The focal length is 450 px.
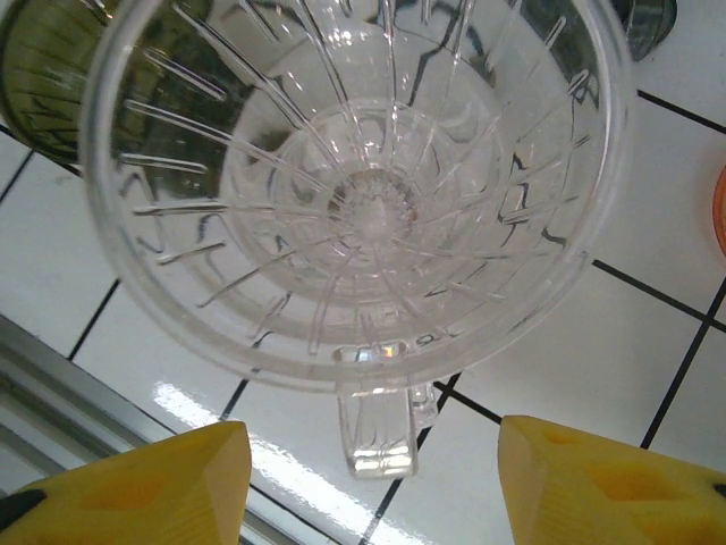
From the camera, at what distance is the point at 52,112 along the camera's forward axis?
0.701ft

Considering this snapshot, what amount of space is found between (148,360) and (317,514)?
5.09 inches

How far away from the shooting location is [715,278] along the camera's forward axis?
235 millimetres

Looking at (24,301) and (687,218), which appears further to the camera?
(24,301)

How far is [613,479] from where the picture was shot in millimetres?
70

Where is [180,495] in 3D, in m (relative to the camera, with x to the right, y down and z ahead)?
(-0.026, 0.031, 0.063)

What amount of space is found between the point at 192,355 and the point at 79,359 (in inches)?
2.76

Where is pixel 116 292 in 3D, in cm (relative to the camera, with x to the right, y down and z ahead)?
(-14.8, 0.9, 26.7)

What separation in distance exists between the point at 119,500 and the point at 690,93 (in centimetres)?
31.8

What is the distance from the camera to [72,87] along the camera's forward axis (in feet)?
0.74

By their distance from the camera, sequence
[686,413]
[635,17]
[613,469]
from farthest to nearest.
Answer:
[635,17] → [686,413] → [613,469]

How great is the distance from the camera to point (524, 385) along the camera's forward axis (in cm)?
23.7

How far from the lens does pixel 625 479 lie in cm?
7.0

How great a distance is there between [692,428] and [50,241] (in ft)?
1.24

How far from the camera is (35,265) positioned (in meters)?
0.28

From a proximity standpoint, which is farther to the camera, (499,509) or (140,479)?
(499,509)

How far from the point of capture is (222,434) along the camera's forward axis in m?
0.08
